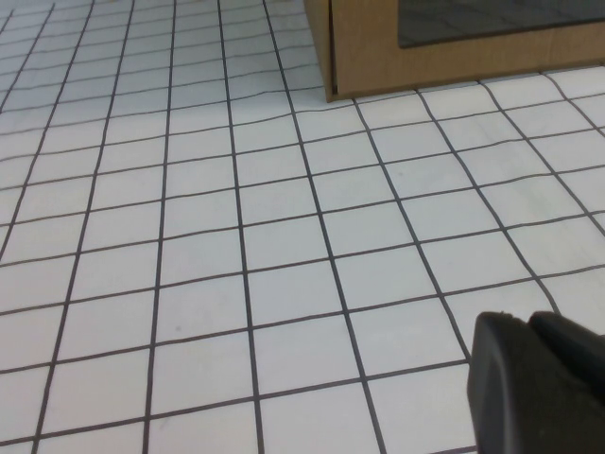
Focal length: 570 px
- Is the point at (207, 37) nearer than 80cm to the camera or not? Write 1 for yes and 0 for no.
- 1
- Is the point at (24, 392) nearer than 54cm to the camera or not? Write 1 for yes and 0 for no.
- 1
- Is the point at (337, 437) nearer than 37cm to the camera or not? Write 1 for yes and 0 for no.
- 1
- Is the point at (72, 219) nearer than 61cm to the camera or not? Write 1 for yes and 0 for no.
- 1
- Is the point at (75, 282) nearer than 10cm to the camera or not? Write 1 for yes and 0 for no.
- 0
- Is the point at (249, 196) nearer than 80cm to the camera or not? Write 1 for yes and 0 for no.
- 1
